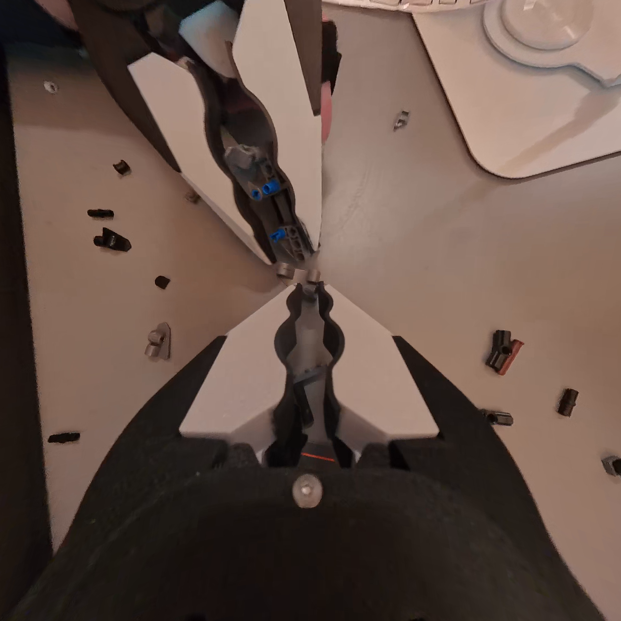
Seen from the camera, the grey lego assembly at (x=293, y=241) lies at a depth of 6.1 inches.
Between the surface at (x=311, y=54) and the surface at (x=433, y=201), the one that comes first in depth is the surface at (x=311, y=54).
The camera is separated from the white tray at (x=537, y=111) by 7.2 inches.
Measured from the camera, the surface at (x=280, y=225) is 6.1 inches away.
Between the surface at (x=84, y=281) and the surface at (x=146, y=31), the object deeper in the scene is the surface at (x=84, y=281).
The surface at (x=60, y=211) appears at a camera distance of 7.5 inches.
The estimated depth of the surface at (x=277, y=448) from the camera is 6.2 inches.
